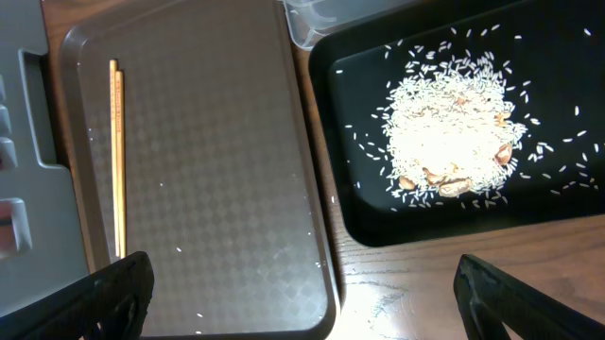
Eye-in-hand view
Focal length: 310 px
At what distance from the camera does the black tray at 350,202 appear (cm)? About 29.6 centimeters.
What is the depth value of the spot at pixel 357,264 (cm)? About 30.1 centimeters.
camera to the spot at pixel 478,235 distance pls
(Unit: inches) About 10.6 inches.
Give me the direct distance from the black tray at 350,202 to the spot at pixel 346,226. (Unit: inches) About 0.9 inches.
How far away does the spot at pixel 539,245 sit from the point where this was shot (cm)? About 25.8 centimeters.
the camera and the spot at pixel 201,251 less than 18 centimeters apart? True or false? False.
